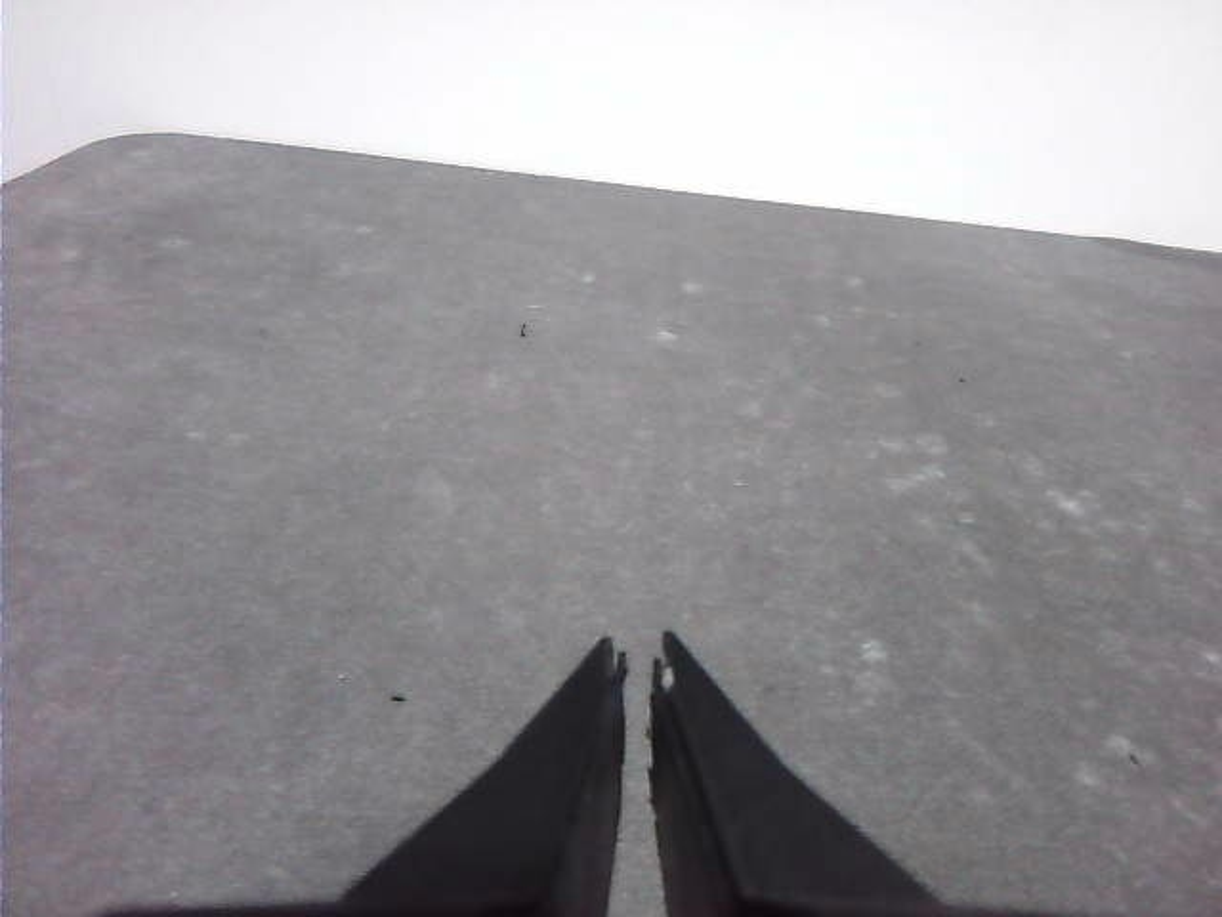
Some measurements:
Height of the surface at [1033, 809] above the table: 0.0 cm
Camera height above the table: 20.4 cm
